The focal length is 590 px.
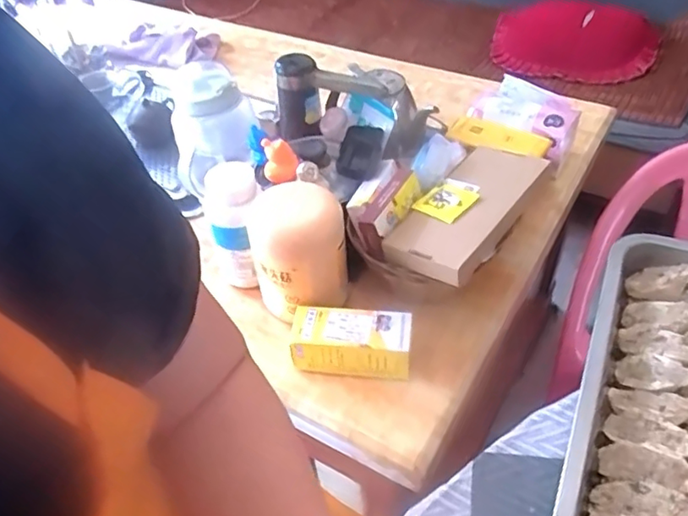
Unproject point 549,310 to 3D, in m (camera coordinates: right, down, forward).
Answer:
(0.494, 0.127, 1.405)

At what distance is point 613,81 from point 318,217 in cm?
118.4

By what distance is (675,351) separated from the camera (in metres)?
0.463

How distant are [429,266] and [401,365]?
115 mm

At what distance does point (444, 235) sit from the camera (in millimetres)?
667

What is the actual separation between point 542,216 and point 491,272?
0.183m

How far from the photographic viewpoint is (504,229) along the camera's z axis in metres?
0.678

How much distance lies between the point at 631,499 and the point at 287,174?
51.2cm

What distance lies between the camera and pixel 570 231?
1.589 metres

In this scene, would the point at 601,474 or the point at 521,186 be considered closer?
the point at 601,474

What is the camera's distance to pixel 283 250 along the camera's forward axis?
0.635 meters

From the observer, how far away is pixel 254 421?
342mm

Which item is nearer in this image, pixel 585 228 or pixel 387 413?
pixel 387 413

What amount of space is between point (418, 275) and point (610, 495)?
1.034 feet

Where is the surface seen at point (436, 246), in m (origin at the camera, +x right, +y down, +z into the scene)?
(0.102, -0.013, 0.647)

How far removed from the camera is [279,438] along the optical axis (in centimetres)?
34.0

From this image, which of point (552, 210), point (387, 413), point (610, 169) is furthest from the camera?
point (610, 169)

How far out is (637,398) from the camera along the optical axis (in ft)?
1.494

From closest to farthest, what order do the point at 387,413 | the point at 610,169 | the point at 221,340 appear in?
the point at 221,340 < the point at 387,413 < the point at 610,169

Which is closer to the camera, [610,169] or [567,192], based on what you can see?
[567,192]

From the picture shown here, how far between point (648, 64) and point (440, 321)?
1.106 m

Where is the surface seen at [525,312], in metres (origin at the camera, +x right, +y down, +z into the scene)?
(0.447, 0.134, 1.442)

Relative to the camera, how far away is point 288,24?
1.954 m
